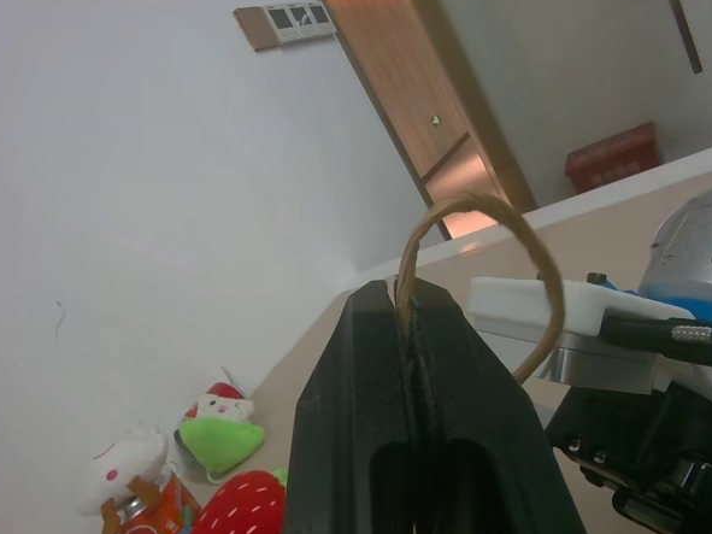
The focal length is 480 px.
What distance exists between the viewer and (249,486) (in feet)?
1.201

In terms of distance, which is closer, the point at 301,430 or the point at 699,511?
the point at 301,430

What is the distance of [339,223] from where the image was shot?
0.950m

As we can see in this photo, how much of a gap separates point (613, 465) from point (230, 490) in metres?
0.305

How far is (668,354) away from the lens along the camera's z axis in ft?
0.389

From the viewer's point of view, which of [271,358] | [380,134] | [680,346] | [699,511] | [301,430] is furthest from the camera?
[380,134]

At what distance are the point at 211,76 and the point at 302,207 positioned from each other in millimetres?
280

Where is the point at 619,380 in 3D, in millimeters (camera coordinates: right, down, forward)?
(74, 32, 133)

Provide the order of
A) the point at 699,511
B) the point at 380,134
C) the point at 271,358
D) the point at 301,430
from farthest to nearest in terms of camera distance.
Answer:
the point at 380,134
the point at 271,358
the point at 699,511
the point at 301,430

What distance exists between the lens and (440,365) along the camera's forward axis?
65 mm

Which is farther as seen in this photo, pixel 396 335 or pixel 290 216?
pixel 290 216

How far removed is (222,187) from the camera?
79.9 centimetres

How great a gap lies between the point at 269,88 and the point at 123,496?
751 millimetres

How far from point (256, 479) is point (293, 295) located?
1.539 feet

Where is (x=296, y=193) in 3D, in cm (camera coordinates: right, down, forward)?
(-11.1, -13.7, 89.2)

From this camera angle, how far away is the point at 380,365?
66 mm

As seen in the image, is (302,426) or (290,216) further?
(290,216)

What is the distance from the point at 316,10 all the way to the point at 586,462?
1110 mm

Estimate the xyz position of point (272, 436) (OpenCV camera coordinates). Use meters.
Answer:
(-0.099, 0.203, 0.563)

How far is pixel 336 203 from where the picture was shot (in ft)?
3.154

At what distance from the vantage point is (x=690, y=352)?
11.1 centimetres

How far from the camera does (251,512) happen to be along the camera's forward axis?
346mm

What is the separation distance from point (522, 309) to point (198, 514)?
397 mm
